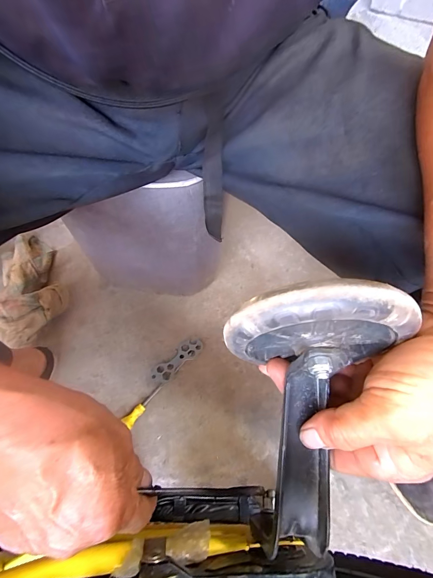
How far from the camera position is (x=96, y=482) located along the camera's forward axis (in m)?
0.161

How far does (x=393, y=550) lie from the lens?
1.486 ft

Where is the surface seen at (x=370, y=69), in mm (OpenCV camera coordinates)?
(131, -187, 252)

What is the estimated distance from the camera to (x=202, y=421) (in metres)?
0.549

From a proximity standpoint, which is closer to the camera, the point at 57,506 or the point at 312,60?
the point at 57,506

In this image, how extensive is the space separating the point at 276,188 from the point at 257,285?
15.76 inches

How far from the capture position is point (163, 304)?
673 millimetres

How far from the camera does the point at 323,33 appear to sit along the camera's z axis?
27.6 centimetres

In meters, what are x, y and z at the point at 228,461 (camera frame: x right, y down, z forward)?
(0.020, 0.301, 0.516)

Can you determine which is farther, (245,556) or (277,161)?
(277,161)

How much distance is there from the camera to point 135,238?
49.2cm

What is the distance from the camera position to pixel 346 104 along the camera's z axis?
26.2cm

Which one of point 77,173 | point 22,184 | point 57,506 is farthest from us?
point 77,173

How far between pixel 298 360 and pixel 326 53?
0.283 m

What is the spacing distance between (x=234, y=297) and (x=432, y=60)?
52.3cm

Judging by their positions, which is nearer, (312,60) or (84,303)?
(312,60)

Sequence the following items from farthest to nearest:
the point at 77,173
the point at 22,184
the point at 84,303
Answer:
1. the point at 84,303
2. the point at 77,173
3. the point at 22,184

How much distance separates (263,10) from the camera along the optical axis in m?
0.192

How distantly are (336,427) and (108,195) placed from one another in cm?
32.8

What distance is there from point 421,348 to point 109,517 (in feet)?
0.618

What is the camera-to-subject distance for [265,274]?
709mm

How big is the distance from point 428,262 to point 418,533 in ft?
1.712

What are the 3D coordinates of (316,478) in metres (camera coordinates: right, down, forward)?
(0.064, 0.122, 0.191)
